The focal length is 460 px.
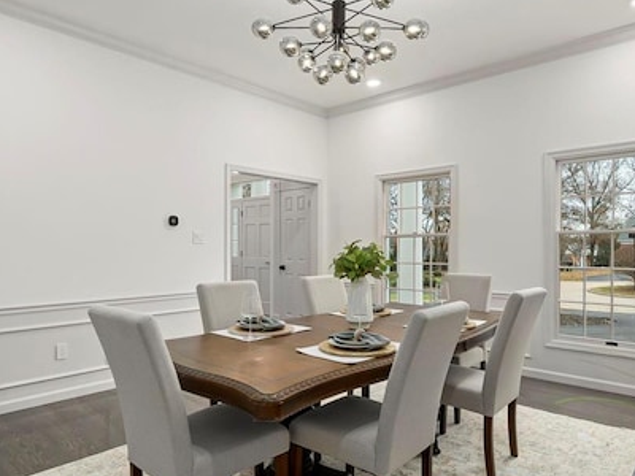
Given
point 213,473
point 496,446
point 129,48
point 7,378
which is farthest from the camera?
point 129,48

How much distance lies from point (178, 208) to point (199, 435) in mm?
2955

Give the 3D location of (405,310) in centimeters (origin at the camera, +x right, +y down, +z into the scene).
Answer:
(66, 54, 343)

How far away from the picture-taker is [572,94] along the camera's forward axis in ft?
13.1

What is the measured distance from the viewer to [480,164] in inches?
180

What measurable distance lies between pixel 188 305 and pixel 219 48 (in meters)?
2.40

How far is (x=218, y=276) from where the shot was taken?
4776 millimetres

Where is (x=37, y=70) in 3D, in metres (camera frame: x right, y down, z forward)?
(-2.13, -1.28, 3.69)

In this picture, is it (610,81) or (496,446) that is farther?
(610,81)

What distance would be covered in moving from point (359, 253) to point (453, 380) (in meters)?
0.89

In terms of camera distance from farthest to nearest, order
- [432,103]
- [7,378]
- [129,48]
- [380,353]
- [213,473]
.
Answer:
[432,103], [129,48], [7,378], [380,353], [213,473]

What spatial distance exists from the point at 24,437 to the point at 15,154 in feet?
6.54

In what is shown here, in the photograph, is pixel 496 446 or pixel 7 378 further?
pixel 7 378

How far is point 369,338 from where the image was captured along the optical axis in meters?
2.20

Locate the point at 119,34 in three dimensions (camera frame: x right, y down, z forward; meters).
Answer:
(-1.65, -1.70, 4.01)

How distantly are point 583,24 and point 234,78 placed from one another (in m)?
3.25

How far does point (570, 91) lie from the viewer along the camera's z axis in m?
4.02

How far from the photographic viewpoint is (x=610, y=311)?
3.85 meters

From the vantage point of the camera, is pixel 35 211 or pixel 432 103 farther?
pixel 432 103

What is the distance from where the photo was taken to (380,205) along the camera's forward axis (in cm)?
543

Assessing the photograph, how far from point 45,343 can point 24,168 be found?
52.6 inches

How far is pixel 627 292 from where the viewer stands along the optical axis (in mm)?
3768

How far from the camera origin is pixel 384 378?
197 cm
